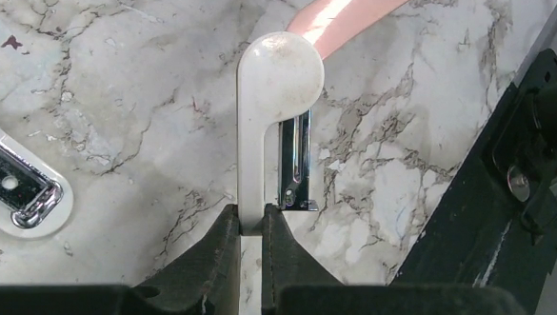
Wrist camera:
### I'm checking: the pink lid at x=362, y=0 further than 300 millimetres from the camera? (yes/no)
no

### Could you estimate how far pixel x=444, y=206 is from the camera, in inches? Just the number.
11.2

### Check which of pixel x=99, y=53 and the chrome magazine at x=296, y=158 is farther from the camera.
pixel x=99, y=53

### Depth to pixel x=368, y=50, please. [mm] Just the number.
280

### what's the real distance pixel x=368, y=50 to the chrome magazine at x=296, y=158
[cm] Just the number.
17.3

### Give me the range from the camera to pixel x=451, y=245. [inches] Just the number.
11.0

